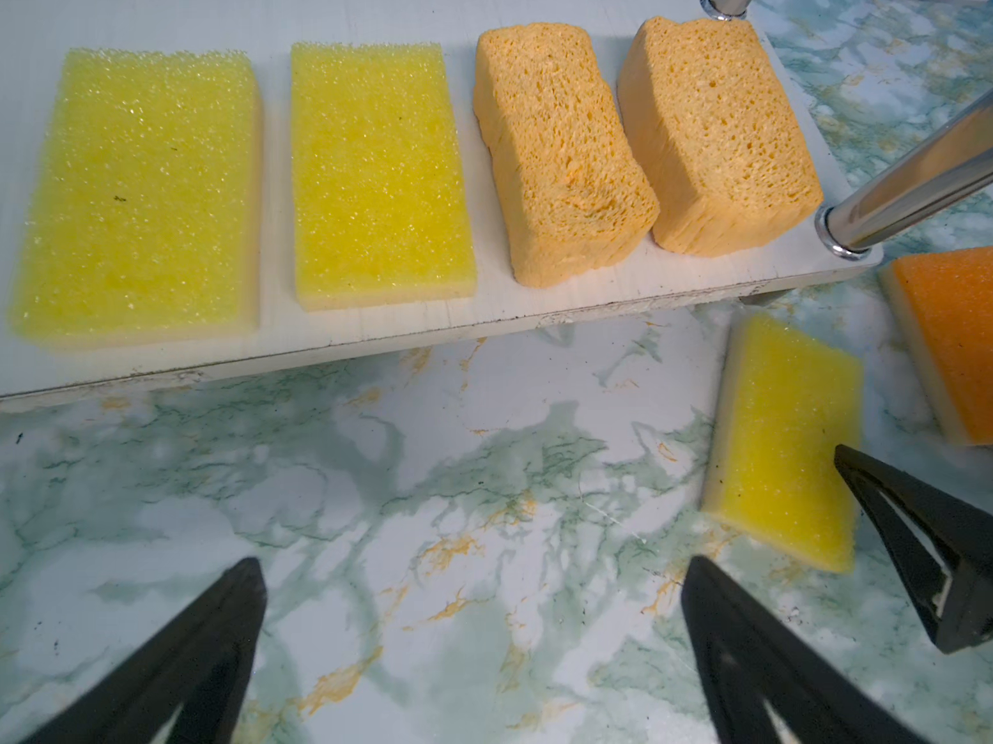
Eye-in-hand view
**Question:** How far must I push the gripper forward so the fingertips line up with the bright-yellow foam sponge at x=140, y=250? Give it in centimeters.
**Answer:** About 8.6 cm.

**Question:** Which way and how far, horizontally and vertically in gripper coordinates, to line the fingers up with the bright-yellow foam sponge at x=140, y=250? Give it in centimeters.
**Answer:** Left: 11.4 cm and up: 4.5 cm.

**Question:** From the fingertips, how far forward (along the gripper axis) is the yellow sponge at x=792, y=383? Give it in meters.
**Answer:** About 0.140 m.

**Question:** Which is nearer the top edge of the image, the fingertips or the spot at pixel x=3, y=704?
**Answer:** The fingertips.

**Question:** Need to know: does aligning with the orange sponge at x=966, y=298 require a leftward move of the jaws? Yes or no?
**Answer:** No.

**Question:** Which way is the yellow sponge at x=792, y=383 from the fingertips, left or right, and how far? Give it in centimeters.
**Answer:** Right: 18.1 cm.

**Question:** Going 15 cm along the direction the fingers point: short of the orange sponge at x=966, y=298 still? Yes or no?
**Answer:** Yes.

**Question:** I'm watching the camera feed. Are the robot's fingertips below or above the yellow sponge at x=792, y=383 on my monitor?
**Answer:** Below.

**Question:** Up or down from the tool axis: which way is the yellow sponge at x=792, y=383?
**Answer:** Down.

